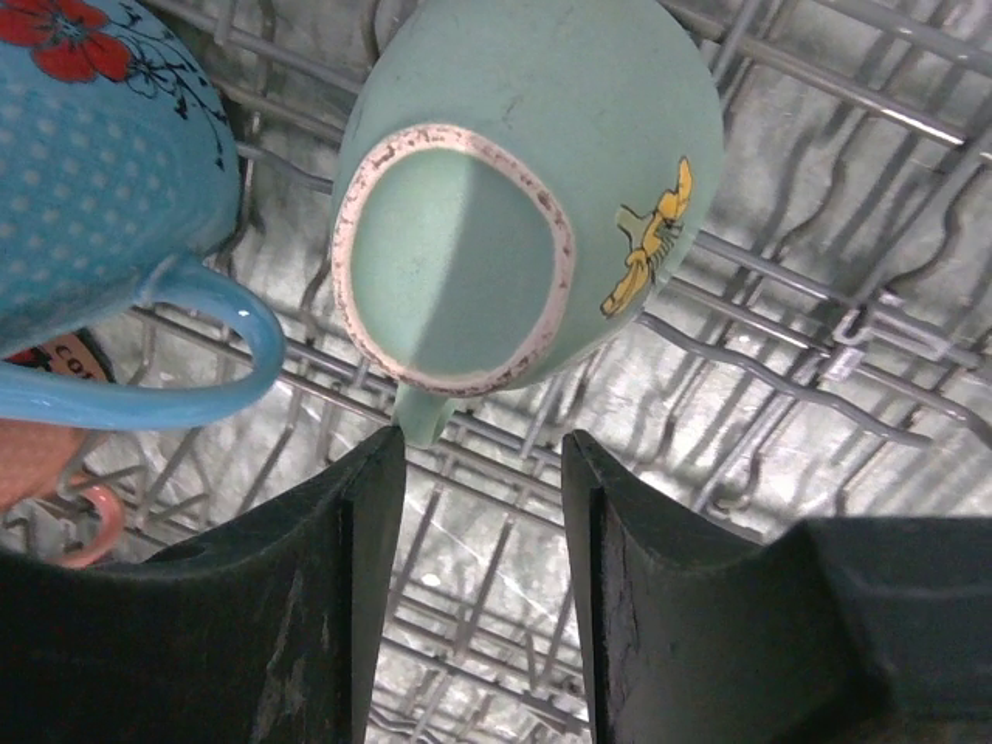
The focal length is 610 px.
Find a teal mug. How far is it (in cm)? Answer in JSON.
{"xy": [543, 169], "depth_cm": 9.8}
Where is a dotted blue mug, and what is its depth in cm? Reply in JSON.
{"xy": [92, 155], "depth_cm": 12.6}
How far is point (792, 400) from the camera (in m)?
0.184
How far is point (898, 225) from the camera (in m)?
0.155
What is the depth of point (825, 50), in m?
0.140
